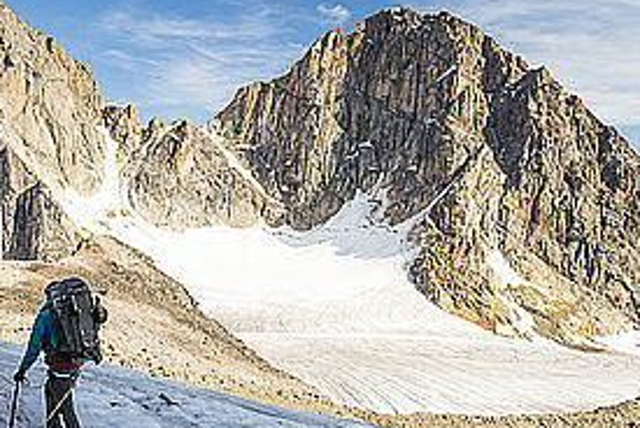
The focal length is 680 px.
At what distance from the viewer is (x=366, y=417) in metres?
35.3

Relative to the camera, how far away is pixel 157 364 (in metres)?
30.5

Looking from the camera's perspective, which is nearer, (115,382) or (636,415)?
(115,382)

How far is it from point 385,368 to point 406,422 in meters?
18.6

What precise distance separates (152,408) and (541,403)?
46097mm

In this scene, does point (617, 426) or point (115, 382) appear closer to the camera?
point (115, 382)

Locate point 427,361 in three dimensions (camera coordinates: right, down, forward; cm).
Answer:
(953, 1316, 6181)

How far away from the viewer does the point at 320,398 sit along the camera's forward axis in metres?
38.0

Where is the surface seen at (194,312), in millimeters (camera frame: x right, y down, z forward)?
(-11933, 9329, 64893)

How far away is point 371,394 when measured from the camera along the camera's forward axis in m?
46.9

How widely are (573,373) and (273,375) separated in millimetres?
35188

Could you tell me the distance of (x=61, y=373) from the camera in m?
7.26

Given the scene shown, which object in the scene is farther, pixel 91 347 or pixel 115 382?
pixel 115 382

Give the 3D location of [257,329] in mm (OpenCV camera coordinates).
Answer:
(-6587, 11959, 71591)

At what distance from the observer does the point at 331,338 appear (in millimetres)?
68500

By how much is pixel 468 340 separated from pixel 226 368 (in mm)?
48179

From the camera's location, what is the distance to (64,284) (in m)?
7.85

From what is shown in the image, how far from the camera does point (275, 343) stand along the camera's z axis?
6222cm

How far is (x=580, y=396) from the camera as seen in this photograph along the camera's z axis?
54.8m

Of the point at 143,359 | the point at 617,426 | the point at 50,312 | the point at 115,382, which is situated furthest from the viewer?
the point at 617,426

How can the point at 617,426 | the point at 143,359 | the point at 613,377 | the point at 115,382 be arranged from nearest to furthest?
the point at 115,382 < the point at 143,359 < the point at 617,426 < the point at 613,377

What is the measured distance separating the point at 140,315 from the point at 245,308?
3086 cm

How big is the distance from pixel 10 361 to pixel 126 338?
24374mm
